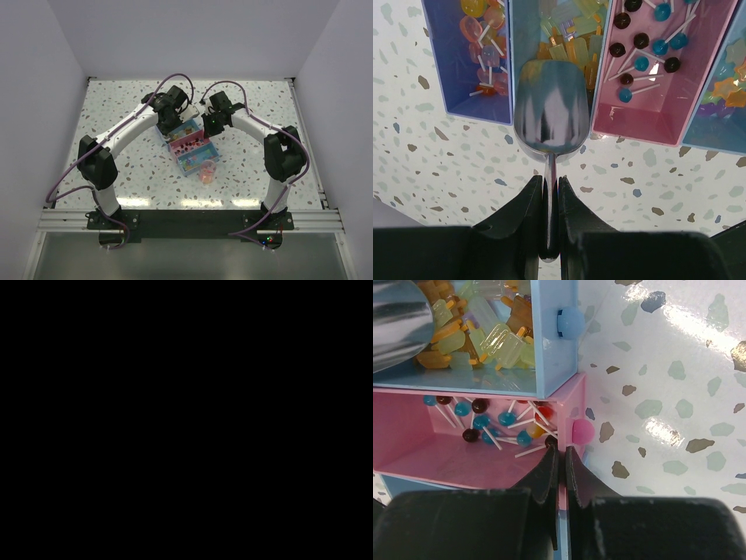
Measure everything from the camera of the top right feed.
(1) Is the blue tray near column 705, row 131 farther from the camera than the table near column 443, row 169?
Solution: No.
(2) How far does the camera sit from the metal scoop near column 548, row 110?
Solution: About 13.2 cm.
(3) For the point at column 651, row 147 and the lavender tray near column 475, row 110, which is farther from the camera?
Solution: Farther: the point at column 651, row 147
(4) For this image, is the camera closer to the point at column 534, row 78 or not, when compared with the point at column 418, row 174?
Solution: Yes.
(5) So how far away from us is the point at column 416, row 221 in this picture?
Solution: It's about 49.4 cm away.
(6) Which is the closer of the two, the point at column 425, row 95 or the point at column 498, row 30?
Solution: The point at column 498, row 30 is closest.
